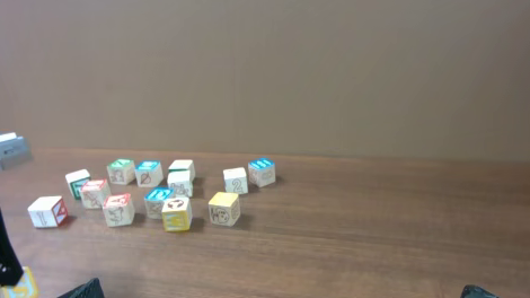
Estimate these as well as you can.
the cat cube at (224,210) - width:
4 cm
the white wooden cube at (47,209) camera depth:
46 cm
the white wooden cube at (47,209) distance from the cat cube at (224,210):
23 cm
